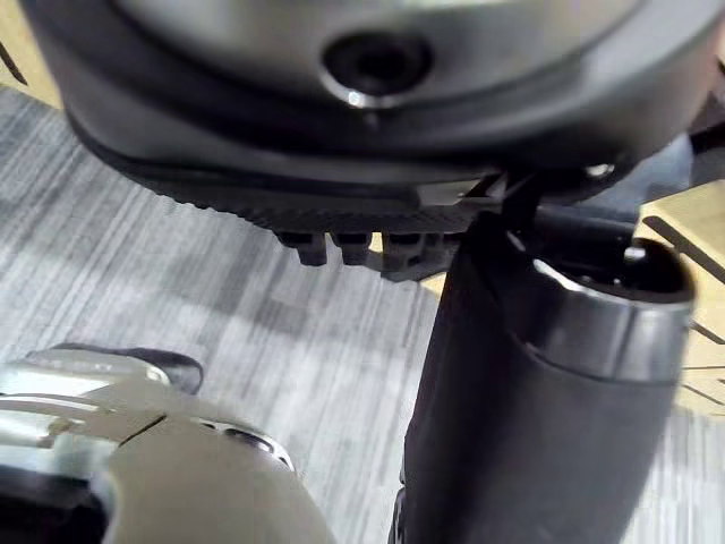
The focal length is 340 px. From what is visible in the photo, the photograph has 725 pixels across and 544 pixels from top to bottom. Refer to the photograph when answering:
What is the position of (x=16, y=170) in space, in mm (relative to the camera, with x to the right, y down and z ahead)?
(-496, -164, 451)

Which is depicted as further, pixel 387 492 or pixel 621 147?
pixel 387 492

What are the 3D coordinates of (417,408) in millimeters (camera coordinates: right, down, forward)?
(9, 27, 76)

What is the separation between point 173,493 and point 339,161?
0.393ft

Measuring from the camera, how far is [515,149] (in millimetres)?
48

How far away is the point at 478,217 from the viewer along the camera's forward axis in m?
0.067

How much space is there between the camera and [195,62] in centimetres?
4.0

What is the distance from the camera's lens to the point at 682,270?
52 millimetres

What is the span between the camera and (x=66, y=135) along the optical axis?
478 mm

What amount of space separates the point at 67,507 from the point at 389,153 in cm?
15.8

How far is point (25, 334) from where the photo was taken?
1.450ft

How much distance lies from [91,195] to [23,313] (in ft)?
0.600

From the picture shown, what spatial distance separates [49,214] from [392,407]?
627mm

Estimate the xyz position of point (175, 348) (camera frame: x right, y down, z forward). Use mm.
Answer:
(-309, 88, 514)

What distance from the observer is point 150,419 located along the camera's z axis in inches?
5.16

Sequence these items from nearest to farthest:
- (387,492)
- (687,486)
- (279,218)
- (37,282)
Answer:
1. (279,218)
2. (37,282)
3. (387,492)
4. (687,486)

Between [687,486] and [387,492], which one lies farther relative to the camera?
[687,486]

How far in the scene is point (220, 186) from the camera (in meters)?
0.058

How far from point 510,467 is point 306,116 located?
60mm

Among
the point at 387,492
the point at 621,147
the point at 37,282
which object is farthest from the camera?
the point at 387,492

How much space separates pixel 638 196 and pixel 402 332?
648 mm

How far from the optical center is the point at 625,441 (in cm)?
4.8

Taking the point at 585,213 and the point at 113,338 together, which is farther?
the point at 113,338
